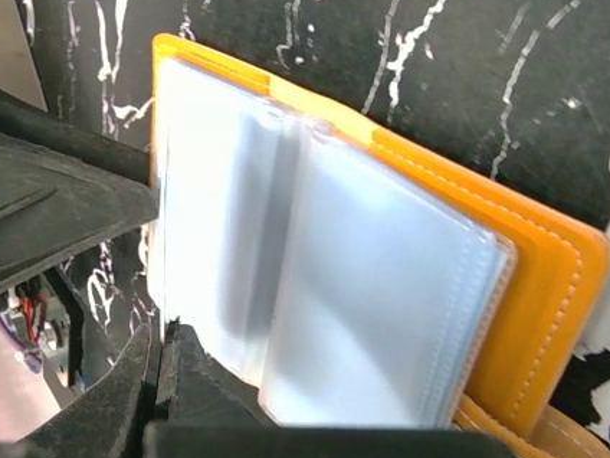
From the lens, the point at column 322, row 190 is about 16 cm away.
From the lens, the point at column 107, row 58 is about 25 cm away.
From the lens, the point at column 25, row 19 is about 31 cm away.
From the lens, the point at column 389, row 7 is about 15 cm away.
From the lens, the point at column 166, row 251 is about 22 cm away.
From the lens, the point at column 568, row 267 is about 12 cm away.
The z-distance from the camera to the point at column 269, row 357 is 19 cm.
